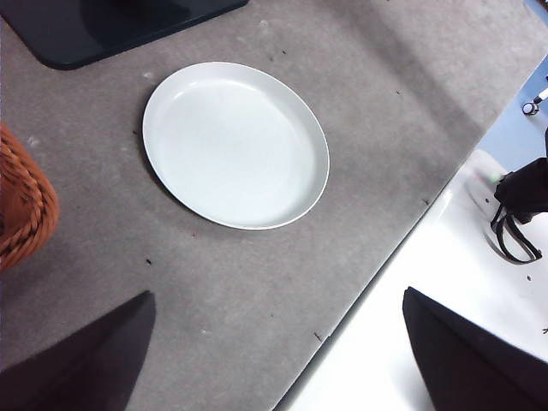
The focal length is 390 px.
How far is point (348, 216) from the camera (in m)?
0.41
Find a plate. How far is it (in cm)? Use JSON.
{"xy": [236, 145], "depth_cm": 39.2}
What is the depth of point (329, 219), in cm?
40.4
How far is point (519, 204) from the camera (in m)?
0.50
